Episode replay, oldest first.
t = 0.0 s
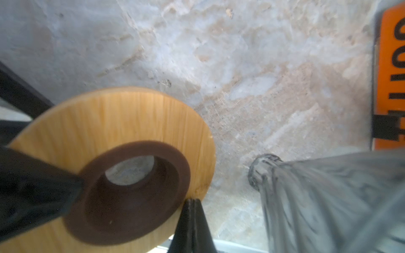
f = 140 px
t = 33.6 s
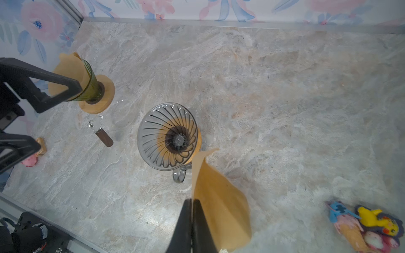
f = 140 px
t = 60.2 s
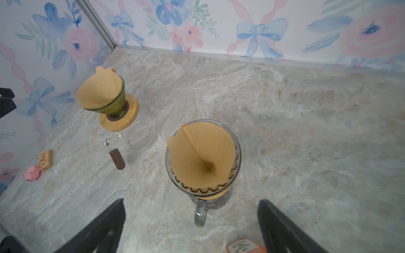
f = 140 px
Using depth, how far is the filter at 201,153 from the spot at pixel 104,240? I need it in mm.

About 199 millimeters

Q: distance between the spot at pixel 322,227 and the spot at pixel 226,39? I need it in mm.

About 539 millimeters

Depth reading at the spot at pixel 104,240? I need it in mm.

About 63 millimeters

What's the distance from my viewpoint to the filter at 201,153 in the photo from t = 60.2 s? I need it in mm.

About 254 millimeters

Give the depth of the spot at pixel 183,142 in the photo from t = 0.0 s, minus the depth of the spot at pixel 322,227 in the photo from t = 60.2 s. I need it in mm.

-201 millimeters

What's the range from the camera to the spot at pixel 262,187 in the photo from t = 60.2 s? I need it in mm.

About 323 millimeters

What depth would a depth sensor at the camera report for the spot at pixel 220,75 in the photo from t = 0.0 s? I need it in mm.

About 101 millimeters

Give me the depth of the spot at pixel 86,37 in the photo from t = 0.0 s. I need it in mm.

About 84 millimeters

